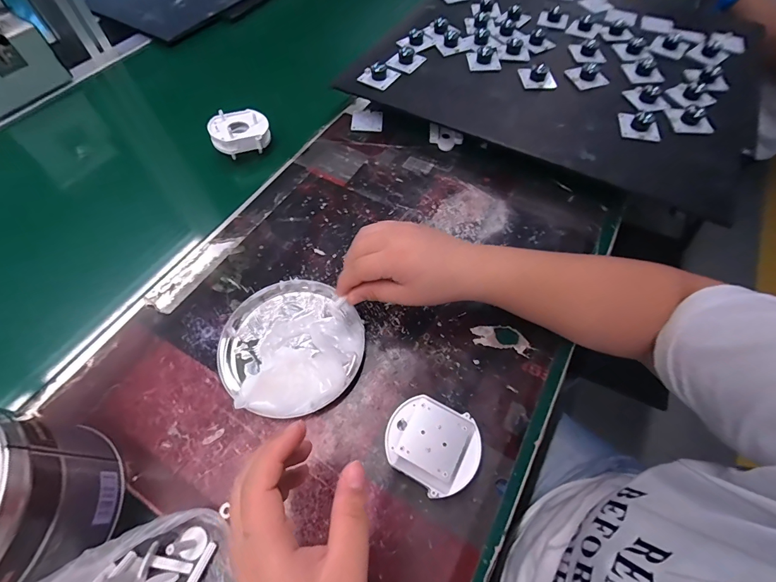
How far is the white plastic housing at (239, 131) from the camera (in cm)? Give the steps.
Opposite edges: (208, 132), (271, 132)
True size ~ 8.0 cm
Size in the image = 271 - 208 = 63 px
Focal length ~ 360 px
Distance = focal length * true size / size in the image = 360 * 8.0 / 63 = 45.7 cm
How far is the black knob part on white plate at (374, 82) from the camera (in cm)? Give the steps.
Opposite edges: (356, 80), (401, 73)
True size ~ 5.9 cm
Size in the image = sqrt((401 - 356)**2 + (80 - 73)**2) = 46 px
Distance = focal length * true size / size in the image = 360 * 5.9 / 46 = 46.2 cm
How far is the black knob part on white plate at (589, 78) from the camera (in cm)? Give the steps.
Opposite edges: (564, 71), (609, 82)
True size ~ 6.1 cm
Size in the image = sqrt((609 - 564)**2 + (82 - 71)**2) = 46 px
Distance = focal length * true size / size in the image = 360 * 6.1 / 46 = 47.7 cm
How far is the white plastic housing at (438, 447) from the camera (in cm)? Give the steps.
Opposite edges: (431, 398), (432, 499)
True size ~ 7.8 cm
Size in the image = sqrt((432 - 431)**2 + (499 - 398)**2) = 101 px
Distance = focal length * true size / size in the image = 360 * 7.8 / 101 = 27.8 cm
